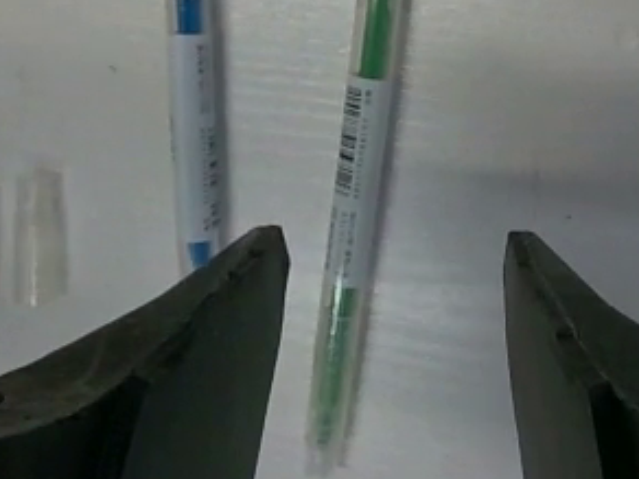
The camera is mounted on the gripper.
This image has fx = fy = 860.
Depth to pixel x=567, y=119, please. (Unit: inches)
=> Around 6.9 inches.
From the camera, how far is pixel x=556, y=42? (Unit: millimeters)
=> 172 millimeters.
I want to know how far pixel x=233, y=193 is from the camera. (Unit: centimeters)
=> It's 20.6 centimeters away.
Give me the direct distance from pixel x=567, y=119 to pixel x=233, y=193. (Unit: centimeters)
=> 8.0 centimeters or so.
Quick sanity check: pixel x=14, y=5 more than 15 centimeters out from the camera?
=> Yes.
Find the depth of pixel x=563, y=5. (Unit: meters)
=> Its depth is about 0.169 meters.
